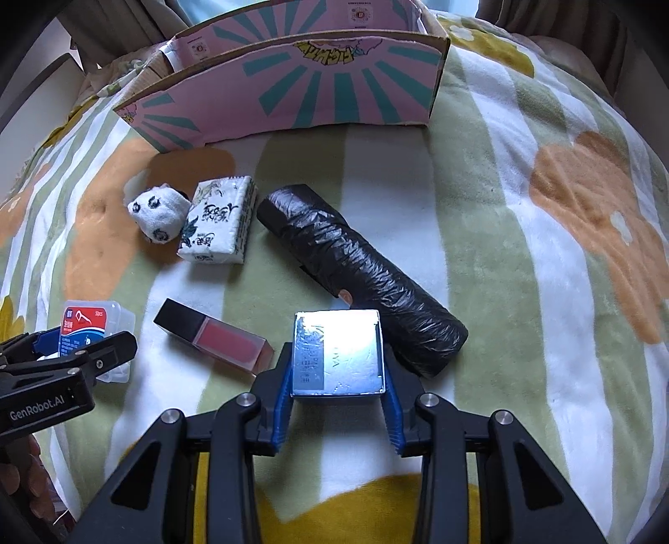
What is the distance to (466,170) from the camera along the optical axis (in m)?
0.176

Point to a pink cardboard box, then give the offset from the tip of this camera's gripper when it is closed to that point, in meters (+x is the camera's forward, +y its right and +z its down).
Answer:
(317, 92), offset (0.033, -0.014, -0.191)

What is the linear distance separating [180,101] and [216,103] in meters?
0.038

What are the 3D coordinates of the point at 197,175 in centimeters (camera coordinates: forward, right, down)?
(19.7, -12.7, -10.2)

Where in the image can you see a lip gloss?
[218, 334]

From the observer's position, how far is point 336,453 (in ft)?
0.352

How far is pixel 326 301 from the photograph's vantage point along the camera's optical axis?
149 millimetres

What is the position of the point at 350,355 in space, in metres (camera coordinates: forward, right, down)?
(0.100, 0.006, 0.028)

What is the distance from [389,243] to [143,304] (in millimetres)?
187

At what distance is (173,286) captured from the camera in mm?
163

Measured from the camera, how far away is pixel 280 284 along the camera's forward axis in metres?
0.156

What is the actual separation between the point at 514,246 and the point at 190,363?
0.761 feet

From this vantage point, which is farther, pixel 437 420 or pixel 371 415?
pixel 371 415

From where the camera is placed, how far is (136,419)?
0.397 ft

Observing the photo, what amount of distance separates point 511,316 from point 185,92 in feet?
0.991

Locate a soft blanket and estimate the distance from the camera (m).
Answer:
(522,138), 0.179 m

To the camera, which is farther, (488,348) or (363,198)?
(363,198)

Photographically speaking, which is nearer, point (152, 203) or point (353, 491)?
point (353, 491)

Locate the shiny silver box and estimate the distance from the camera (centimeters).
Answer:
[338,354], 10.0 centimeters

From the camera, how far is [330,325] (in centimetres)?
10.7

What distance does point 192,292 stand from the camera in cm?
16.0
